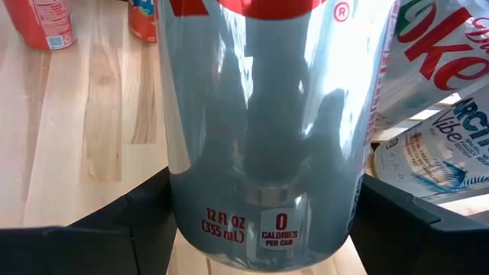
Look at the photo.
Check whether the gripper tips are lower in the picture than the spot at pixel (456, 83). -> Yes.
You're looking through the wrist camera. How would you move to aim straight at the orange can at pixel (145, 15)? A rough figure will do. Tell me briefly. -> Jog 15 cm left and 9 cm up.
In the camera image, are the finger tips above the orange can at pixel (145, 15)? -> No.
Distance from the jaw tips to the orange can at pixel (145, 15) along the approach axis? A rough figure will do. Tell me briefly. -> Around 30 cm to go.
